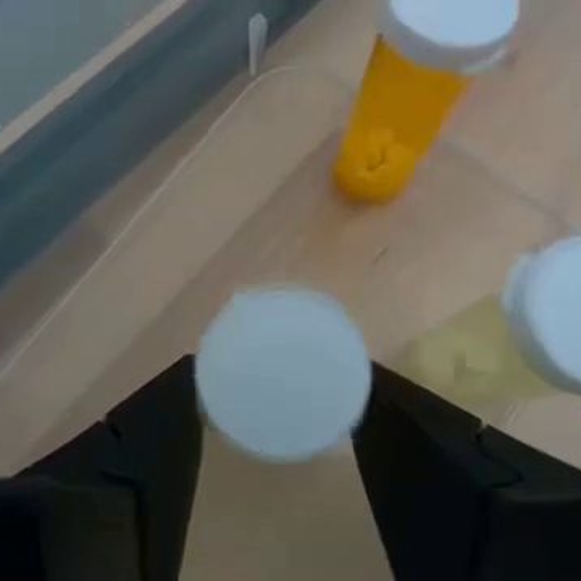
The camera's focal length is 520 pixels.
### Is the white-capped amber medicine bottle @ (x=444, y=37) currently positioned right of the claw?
Yes.

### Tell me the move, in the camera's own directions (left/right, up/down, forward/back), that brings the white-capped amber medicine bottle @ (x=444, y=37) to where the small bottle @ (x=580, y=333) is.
Right 1.2 centimetres, down 5.2 centimetres and back 1.9 centimetres.

